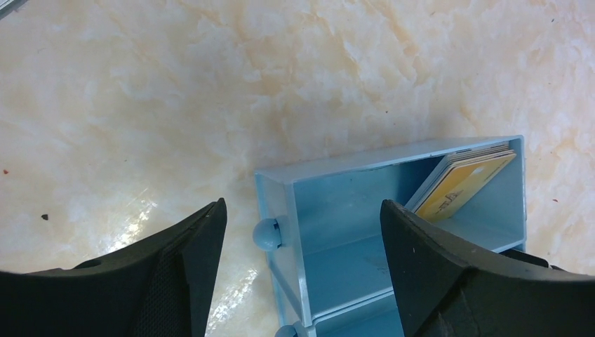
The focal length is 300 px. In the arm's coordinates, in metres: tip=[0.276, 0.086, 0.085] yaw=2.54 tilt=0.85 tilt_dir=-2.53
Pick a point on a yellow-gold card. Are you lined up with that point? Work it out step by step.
Yellow-gold card: pixel (467, 177)
Spot straight below the gripper: (272, 191)
Error right in the picture: about 0.121 m
Error up in the picture: about 0.010 m
Picture right, in the arm's axes = (cos(yaw), sin(yaw)) = (cos(2.54), sin(2.54)) = (-0.824, 0.566)
Picture up, in the arm's axes = (-sin(yaw), cos(yaw)) = (-0.566, -0.824)
Move = error right * picture right + error up * picture up = 0.121 * (-0.824, 0.566) + 0.010 * (-0.566, -0.824) = (-0.105, 0.060) m
New position = tip + move = (0.276, 0.086) + (-0.105, 0.060) = (0.171, 0.146) m
Distance to move = sqrt((-0.105)^2 + 0.060^2) = 0.121 m
Lined up (within 0.02 m)? 0.121 >= 0.02, so no
